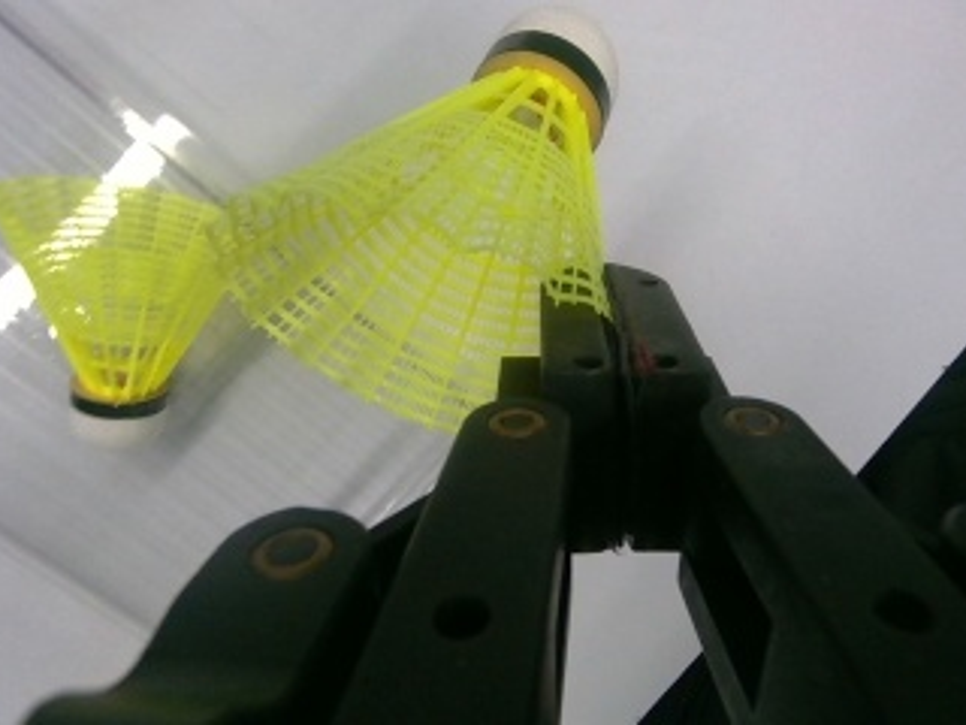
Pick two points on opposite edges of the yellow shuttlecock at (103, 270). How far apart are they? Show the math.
Actual span: about 7.4 cm
Endpoints: (100, 183), (110, 418)
Span in pixels = sqrt((110 - 100)^2 + (418 - 183)^2) = 235 px
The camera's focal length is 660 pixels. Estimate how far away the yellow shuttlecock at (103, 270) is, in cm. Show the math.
Distance from the camera = focal length * actual span / span in pixels = 660 * 7.4 / 235 = 20.8 cm
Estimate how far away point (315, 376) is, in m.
0.234
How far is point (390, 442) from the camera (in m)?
0.243
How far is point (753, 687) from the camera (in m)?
0.070
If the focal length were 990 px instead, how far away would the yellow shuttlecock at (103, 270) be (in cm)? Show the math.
Distance from the camera = focal length * actual span / span in pixels = 990 * 7.4 / 235 = 31.2 cm
